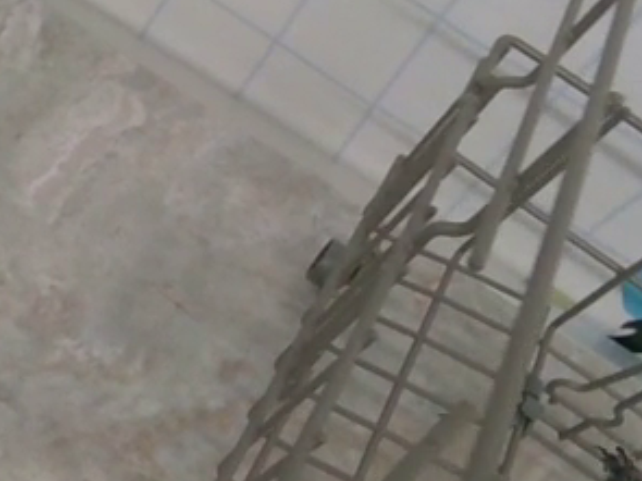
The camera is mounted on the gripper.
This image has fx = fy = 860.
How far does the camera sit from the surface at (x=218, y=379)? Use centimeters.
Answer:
41.5 centimeters
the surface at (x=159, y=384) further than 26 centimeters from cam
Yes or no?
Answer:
yes
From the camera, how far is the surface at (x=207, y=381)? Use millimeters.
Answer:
411 millimeters
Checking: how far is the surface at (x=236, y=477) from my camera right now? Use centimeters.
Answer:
38.7 centimeters
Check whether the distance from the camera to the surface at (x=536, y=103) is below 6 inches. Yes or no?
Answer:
no
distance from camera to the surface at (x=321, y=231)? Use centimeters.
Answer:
50.1 centimeters
